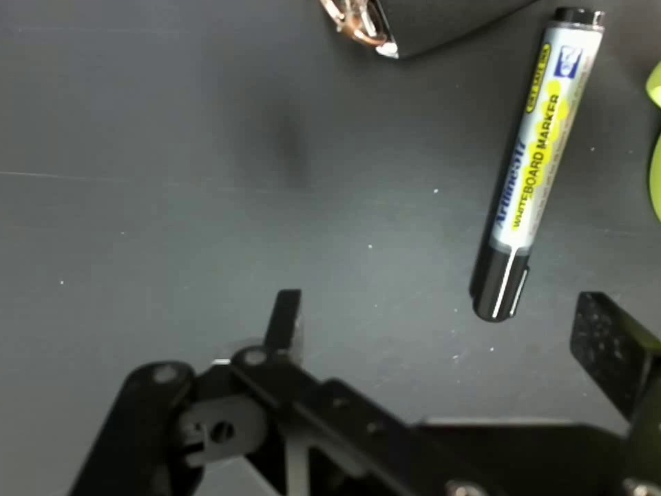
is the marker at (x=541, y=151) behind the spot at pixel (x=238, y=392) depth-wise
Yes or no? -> yes
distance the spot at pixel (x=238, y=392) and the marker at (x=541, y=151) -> approx. 144 mm
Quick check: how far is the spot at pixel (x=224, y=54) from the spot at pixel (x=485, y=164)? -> approx. 115 mm
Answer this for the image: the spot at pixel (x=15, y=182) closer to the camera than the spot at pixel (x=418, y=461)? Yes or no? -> no
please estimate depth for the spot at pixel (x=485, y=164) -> approx. 212 mm
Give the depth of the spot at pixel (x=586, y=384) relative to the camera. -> approx. 255 mm
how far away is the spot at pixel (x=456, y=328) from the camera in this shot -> approx. 246 mm
